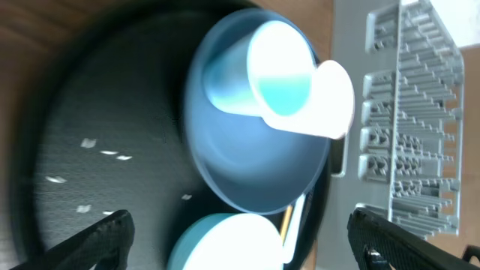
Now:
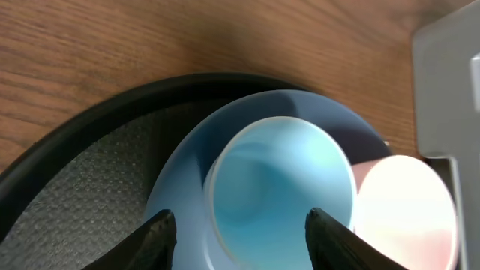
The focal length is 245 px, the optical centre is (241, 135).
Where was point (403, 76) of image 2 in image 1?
[327, 21]
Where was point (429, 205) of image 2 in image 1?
[342, 94]
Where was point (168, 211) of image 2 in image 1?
on the gripper
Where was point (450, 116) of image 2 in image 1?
[351, 53]
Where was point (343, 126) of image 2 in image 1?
hidden
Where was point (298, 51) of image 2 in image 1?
out of view
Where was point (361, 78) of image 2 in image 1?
[302, 16]
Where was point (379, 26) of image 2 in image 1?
out of view
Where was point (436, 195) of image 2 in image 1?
[346, 88]
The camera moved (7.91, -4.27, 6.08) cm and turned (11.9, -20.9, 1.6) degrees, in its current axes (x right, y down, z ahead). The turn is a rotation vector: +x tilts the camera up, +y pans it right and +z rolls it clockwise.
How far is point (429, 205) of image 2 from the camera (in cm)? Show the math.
In image 1: (342, 94)
Lens distortion: small
Without the rotation = (342, 94) rotated by (-11.9, 20.9, -1.6) degrees = (468, 137)
Parallax in y = 137 - 205 = -68 px
Pixels from centre = 137 - 135 = 2 px
Depth = (focal length * move down - pixels from centre * move ahead) / parallax = (245 * (-4.27) - 2 * 6.08) / (-68) = (-1046.15 - 12.16) / (-68) = -1058.31 / (-68) = 15.6 cm
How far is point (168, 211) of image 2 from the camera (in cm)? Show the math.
In image 1: it moves with the camera, so can't triangulate
Estimated depth ~ 8.8 cm
